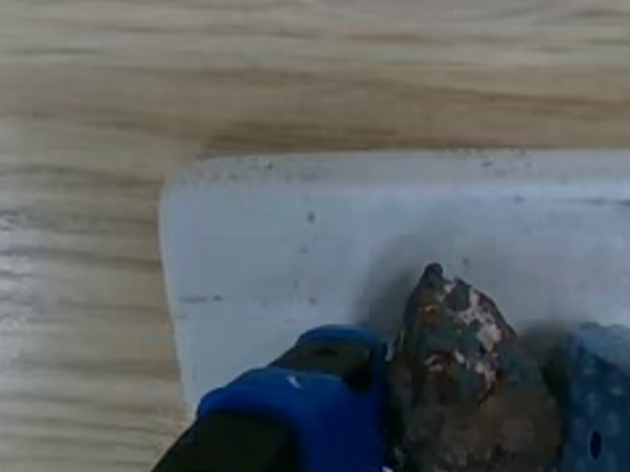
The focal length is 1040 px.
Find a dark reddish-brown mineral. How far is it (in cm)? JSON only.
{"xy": [470, 407], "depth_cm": 12.3}
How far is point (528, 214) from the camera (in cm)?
10.6
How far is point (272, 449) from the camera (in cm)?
10.6
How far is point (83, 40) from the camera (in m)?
0.114
